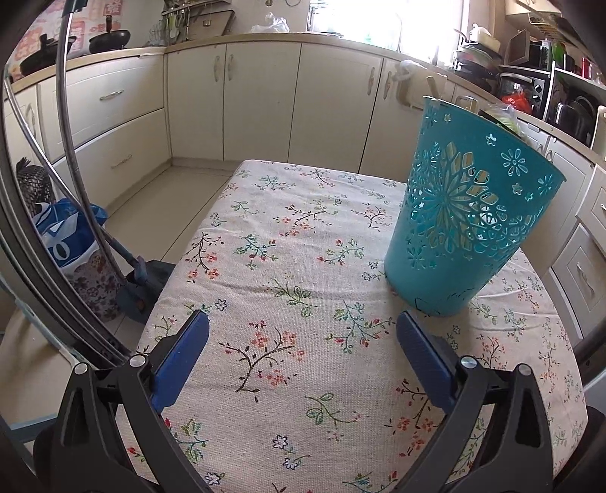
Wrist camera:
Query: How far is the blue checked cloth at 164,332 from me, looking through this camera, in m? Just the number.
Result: Not in this picture
Query: Give me the range from the camera to the point at 285,129. I need it in m. Just the number.
Result: 1.048
